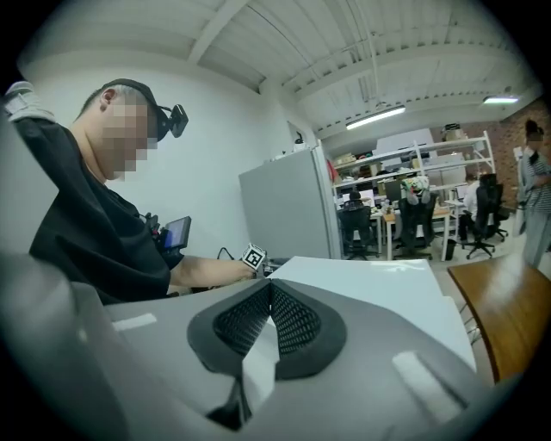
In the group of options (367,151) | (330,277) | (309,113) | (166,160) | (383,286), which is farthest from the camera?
(367,151)

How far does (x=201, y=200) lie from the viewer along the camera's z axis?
74.0 cm

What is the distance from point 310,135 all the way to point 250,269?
197.5 centimetres

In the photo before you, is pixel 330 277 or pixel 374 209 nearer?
pixel 330 277

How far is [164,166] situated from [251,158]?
0.713 m

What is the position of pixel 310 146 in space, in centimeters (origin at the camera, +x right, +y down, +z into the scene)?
(48.6, -95.9, 162.2)

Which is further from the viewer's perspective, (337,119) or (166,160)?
(337,119)

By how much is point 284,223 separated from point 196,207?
53.3 centimetres

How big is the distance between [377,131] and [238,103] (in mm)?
3084

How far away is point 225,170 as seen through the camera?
2.918ft

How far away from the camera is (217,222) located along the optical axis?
0.812 m

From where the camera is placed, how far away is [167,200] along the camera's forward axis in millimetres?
589

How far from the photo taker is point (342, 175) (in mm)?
2827

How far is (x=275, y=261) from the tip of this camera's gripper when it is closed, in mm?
419

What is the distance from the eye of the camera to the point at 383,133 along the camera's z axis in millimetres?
2148

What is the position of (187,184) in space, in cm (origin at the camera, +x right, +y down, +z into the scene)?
(-52.1, -19.2, 68.0)

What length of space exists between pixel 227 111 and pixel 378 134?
3.231 metres

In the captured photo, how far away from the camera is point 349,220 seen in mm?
1834

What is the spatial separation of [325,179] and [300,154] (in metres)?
0.183

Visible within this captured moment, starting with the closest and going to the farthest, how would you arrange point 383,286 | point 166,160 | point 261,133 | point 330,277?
point 383,286
point 330,277
point 166,160
point 261,133

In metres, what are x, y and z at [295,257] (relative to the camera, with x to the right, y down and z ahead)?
(0.083, 0.159, 0.500)

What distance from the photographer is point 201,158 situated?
754mm

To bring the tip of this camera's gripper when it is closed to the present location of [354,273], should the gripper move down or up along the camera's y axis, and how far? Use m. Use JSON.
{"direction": "down", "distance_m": 0.098}

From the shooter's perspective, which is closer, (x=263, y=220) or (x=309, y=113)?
(x=263, y=220)

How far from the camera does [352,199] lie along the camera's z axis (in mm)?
1813

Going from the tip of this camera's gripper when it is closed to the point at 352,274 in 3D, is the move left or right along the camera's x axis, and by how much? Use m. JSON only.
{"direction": "right", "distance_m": 0.213}

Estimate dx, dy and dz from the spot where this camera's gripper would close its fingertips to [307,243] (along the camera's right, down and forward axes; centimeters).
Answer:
(18.5, 8.9, 57.4)
